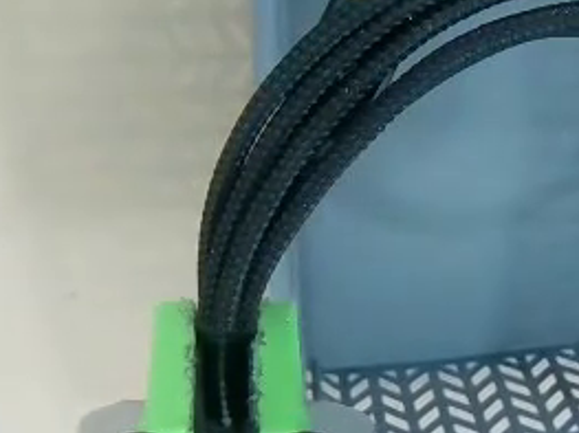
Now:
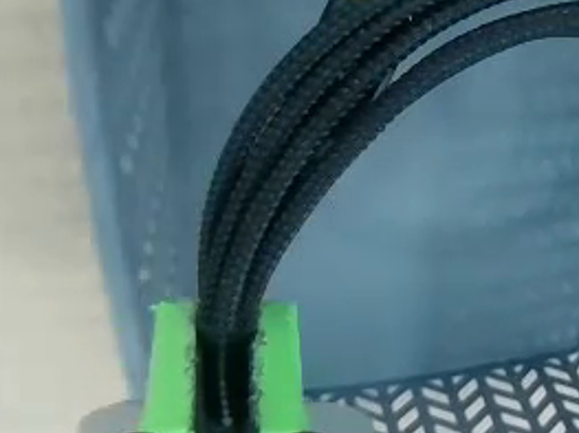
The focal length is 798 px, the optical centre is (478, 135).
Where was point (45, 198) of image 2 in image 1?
[160, 182]
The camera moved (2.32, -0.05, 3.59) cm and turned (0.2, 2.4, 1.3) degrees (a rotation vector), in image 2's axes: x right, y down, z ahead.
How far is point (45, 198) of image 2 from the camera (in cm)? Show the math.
In image 1: (160, 182)
Lens distortion: too large to triangulate
Depth by eye ≈ 29.7 cm
